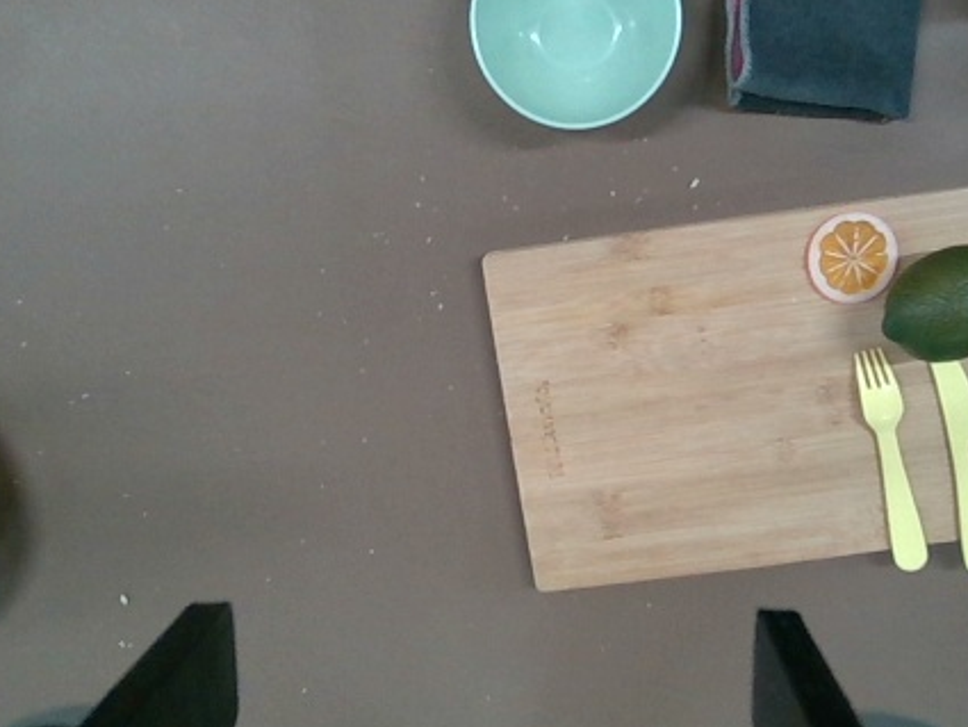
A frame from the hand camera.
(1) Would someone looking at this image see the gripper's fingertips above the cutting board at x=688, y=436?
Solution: no
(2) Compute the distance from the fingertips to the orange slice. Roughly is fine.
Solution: approx. 44 centimetres
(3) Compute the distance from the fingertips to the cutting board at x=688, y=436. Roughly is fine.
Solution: approx. 43 centimetres
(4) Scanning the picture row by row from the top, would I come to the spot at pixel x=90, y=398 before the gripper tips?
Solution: yes
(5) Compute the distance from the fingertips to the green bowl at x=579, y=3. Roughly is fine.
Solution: approx. 44 centimetres
